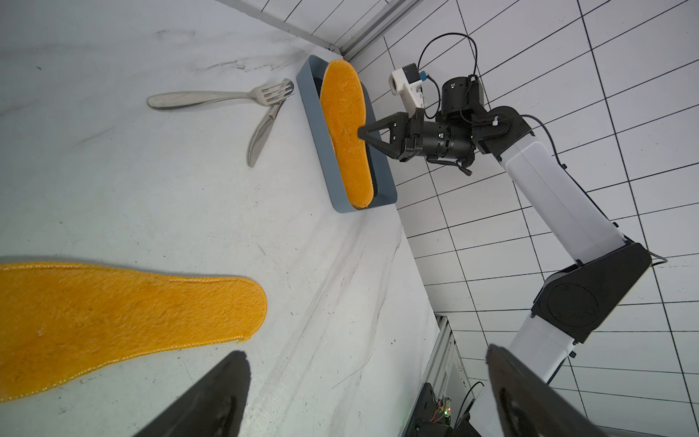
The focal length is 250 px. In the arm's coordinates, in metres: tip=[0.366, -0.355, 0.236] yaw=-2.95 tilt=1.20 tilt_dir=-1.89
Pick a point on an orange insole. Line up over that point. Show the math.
Orange insole: pixel (83, 316)
Where the gripper would land: (165, 357)
Gap right in the picture ≈ -0.060 m
Gap up in the picture ≈ 0.025 m
Picture right, in the arm's axes = (cos(yaw), sin(yaw)) = (cos(-2.95), sin(-2.95)) = (-0.982, -0.190)
Picture up, in the arm's axes = (-sin(yaw), cos(yaw)) = (0.190, -0.982)
Move = gap right × picture right + gap up × picture up = -0.060 × (-0.982, -0.190) + 0.025 × (0.190, -0.982) = (0.064, -0.013) m
Goal = tip + move = (0.366, -0.355) + (0.064, -0.013) = (0.430, -0.368) m
Distance to move = √(0.064² + (-0.013)²) = 0.065 m
Lined up before moving (within 0.02 m)? 0.065 ≥ 0.02, so no
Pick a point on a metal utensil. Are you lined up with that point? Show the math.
Metal utensil: pixel (273, 94)
Where the gripper would land: (165, 357)
Gap right in the picture ≈ 0.031 m
Gap up in the picture ≈ 0.339 m
Picture right, in the arm's axes = (cos(yaw), sin(yaw)) = (cos(-2.95), sin(-2.95)) = (-0.982, -0.190)
Picture up, in the arm's axes = (-sin(yaw), cos(yaw)) = (0.190, -0.982)
Move = gap right × picture right + gap up × picture up = 0.031 × (-0.982, -0.190) + 0.339 × (0.190, -0.982) = (0.034, -0.339) m
Goal = tip + move = (0.366, -0.355) + (0.034, -0.339) = (0.400, -0.694) m
Distance to move = √(0.034² + (-0.339)²) = 0.341 m
Lined up (within 0.02 m)? 0.341 ≥ 0.02, so no
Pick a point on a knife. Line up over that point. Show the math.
Knife: pixel (260, 135)
Where the gripper would land: (165, 357)
Gap right in the picture ≈ 0.030 m
Gap up in the picture ≈ 0.262 m
Picture right, in the arm's axes = (cos(yaw), sin(yaw)) = (cos(-2.95), sin(-2.95)) = (-0.982, -0.190)
Picture up, in the arm's axes = (-sin(yaw), cos(yaw)) = (0.190, -0.982)
Move = gap right × picture right + gap up × picture up = 0.030 × (-0.982, -0.190) + 0.262 × (0.190, -0.982) = (0.020, -0.263) m
Goal = tip + move = (0.366, -0.355) + (0.020, -0.263) = (0.386, -0.618) m
Distance to move = √(0.020² + (-0.263)²) = 0.264 m
Lined up before moving (within 0.02 m)? 0.264 ≥ 0.02, so no
